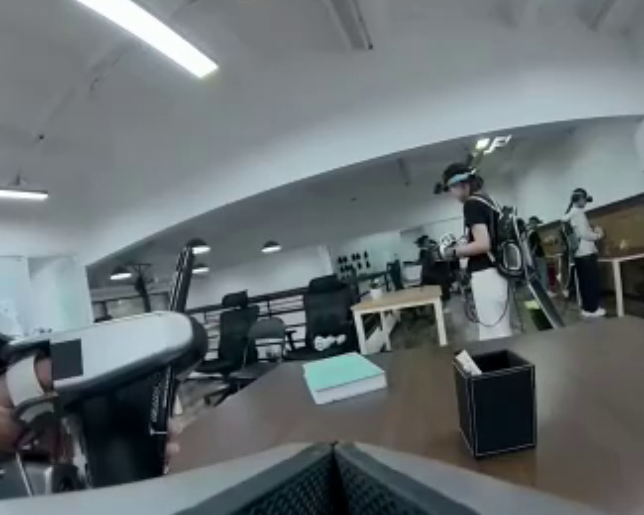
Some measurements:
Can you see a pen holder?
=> Yes.
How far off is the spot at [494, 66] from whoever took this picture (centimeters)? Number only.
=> 251
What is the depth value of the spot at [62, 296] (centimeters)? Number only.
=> 414
